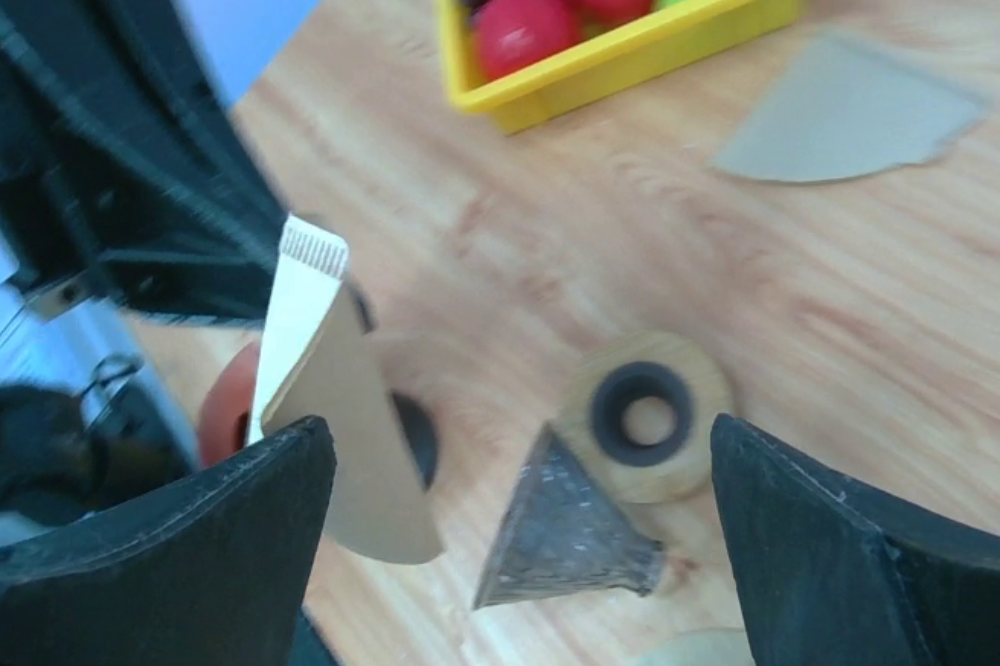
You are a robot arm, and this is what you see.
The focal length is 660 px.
Q: How far forward is the yellow tray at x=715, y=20, measured from the fingertips along where the gripper points?
A: Roughly 34.4 cm.
Q: Find the left/right offset of the yellow tray relative to the tips of the gripper.
A: Estimate: 12.7 cm right.
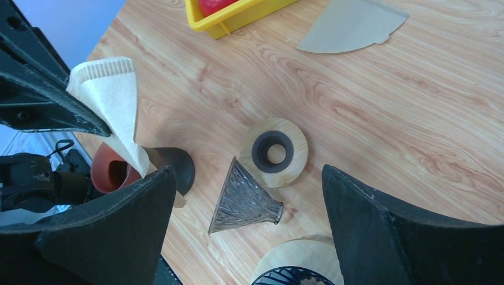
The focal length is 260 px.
Q: How far forward is the yellow tray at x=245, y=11, measured from the fingertips along where the gripper points?
A: Roughly 34.3 cm.
